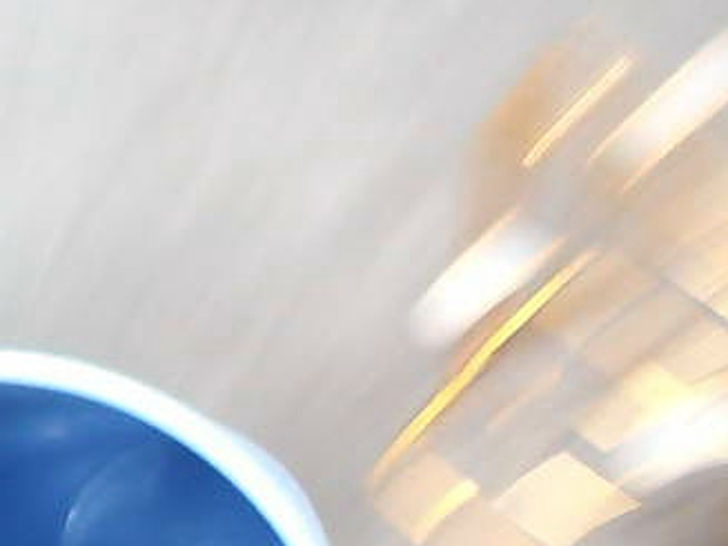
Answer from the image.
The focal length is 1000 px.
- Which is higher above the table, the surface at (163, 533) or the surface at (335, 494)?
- The surface at (163, 533) is higher.
